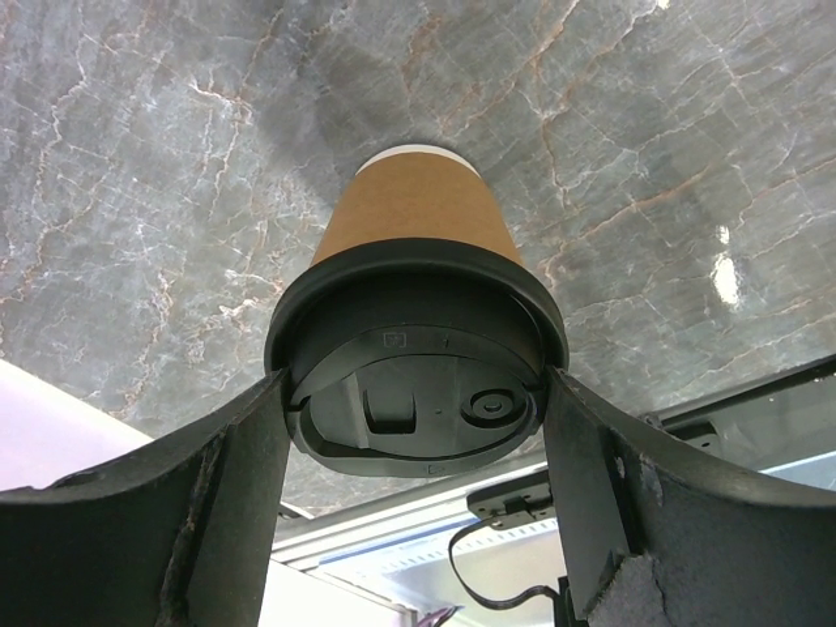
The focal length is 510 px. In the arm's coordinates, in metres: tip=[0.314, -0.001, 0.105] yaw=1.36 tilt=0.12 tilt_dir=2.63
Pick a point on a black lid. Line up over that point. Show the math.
Black lid: at (416, 379)
Spot straight below the gripper: (419, 379)
Gap right in the image ≈ -0.001 m
Gap up in the image ≈ 0.011 m
Image right, in the arm's axes = (cos(yaw), sin(yaw)) = (cos(1.36), sin(1.36)) = (0.209, 0.978)
Image up, in the arm's axes = (-sin(yaw), cos(yaw)) = (-0.978, 0.209)
Move = gap right * image right + gap up * image up = -0.001 * (0.209, 0.978) + 0.011 * (-0.978, 0.209) = (-0.011, 0.001) m
New position = tip + move = (0.314, -0.001) + (-0.011, 0.001) = (0.303, 0.000) m
Distance to move = sqrt((-0.011)^2 + 0.001^2) = 0.011 m
Lined up already (within 0.02 m)? 0.011 < 0.02, so yes
